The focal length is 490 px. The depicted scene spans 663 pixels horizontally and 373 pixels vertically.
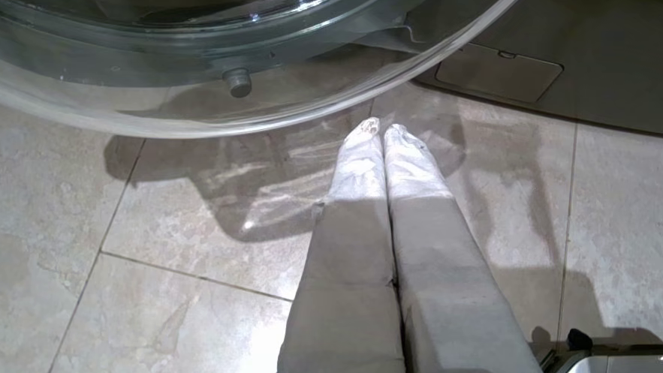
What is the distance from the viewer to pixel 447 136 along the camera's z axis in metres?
0.79

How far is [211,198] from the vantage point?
752 mm

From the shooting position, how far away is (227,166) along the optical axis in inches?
30.25

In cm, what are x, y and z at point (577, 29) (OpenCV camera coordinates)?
(30.2, -19.4, 59.5)

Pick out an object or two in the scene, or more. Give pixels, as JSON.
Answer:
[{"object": "door", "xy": [216, 32]}]

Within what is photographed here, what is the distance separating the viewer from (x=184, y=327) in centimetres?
69.3

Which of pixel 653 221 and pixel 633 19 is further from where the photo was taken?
pixel 653 221

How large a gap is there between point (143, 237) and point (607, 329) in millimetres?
684

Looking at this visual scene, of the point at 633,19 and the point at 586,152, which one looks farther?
the point at 586,152

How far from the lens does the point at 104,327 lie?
0.69m

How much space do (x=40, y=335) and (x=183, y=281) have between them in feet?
0.68

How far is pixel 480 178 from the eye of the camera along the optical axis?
76.6 cm

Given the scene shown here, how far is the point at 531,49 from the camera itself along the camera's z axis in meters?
0.65

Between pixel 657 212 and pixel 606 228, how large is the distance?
0.09 meters

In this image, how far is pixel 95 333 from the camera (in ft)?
2.27

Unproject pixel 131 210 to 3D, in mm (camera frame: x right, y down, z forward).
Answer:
(-304, 36, 745)

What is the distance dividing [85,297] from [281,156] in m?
0.35
